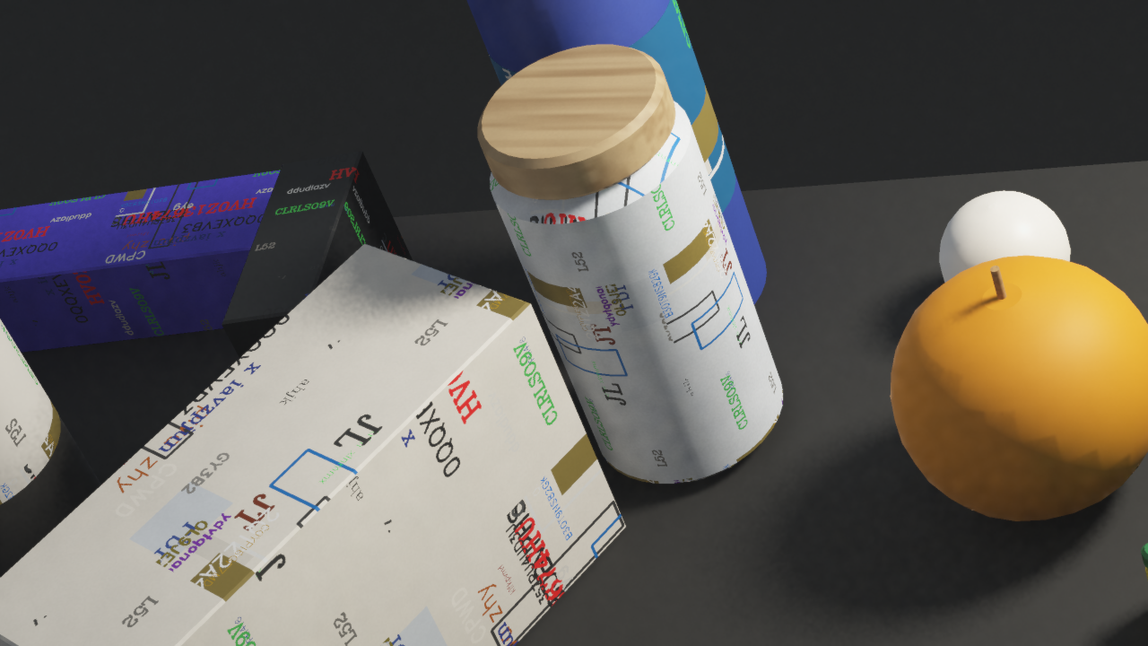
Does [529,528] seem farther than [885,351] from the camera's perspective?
No

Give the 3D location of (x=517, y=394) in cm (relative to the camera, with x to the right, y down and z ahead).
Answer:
(-1.6, 2.0, 68.1)

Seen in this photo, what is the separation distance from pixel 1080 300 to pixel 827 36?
57.80 inches

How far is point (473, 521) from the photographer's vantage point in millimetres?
682

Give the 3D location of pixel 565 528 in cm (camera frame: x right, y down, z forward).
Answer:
(-0.3, 6.1, 71.1)

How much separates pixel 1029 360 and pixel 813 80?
1.432 m

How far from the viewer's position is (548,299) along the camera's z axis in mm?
697

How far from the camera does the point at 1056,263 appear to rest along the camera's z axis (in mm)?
664

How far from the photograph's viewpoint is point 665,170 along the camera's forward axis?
0.670m

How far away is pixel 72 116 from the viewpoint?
239.9 centimetres

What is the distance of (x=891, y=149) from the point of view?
194.6 centimetres

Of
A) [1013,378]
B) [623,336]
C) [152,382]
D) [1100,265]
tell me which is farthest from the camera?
[152,382]

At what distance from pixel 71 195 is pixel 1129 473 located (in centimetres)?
175.5

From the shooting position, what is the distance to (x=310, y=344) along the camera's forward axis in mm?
691

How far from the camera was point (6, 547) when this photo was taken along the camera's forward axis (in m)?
0.781

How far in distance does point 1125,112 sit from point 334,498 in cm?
136.1

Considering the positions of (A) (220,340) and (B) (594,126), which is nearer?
(B) (594,126)

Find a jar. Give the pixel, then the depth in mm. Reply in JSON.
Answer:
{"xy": [630, 262], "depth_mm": 677}
